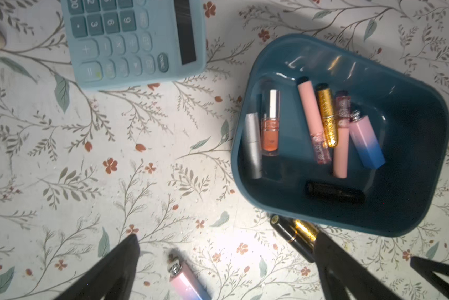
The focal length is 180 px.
Would nudging the gold glitter lipstick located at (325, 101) leftward in the camera's view give it more room from the pale blue calculator?
no
To lose sight of the gold glitter lipstick as quickly as possible by panning, which way should the camera go, left or right?
left
